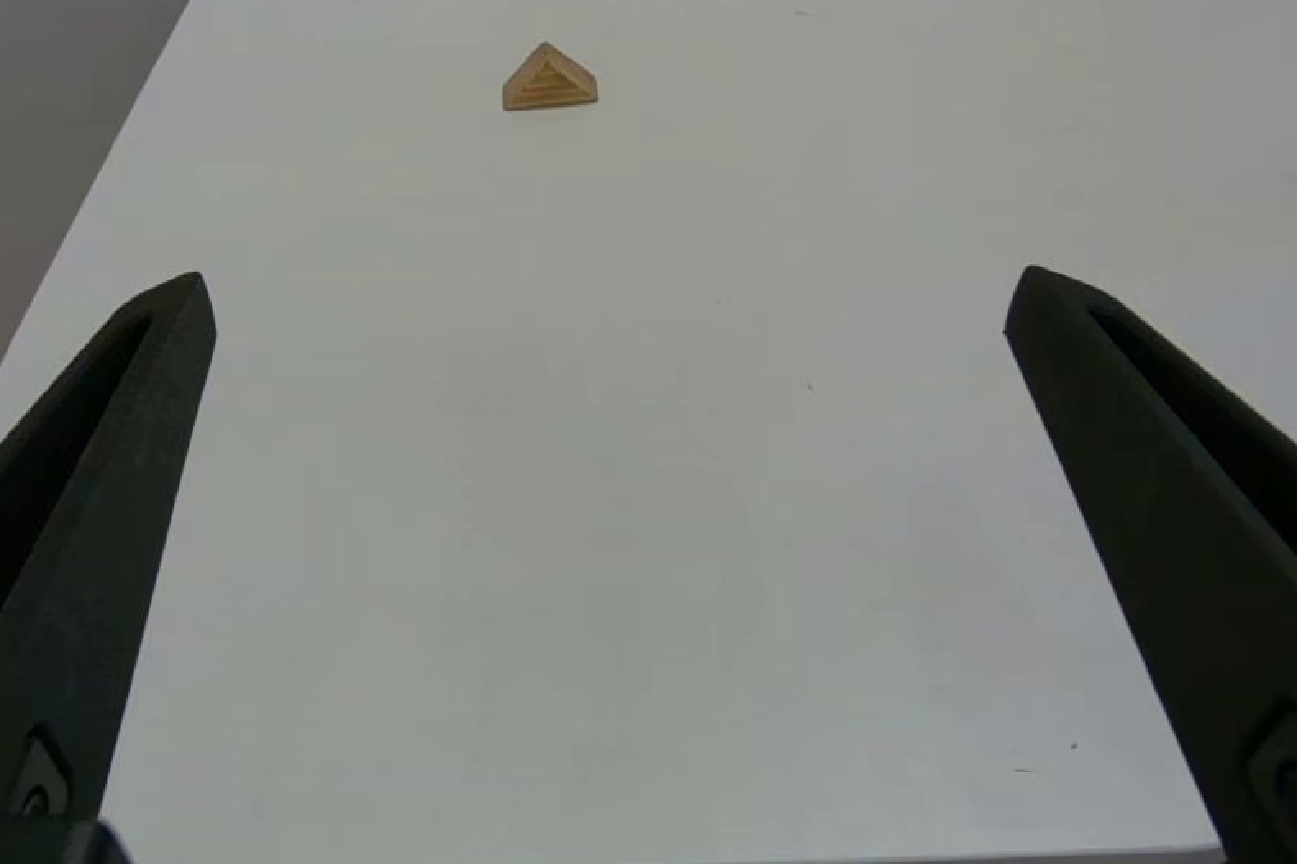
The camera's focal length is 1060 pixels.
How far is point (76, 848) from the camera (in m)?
0.057
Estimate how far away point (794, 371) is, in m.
0.390
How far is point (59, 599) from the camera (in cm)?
7.6
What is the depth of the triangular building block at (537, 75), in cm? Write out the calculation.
True span ≈ 4.0 cm
Edge pixels: (509, 79), (589, 70)
Span in the image = √((589 - 509)² + (79 - 70)²) = 81 px
Depth = focal length · true span / span in the image = 1060 · 4.0 / 81 = 52.3 cm
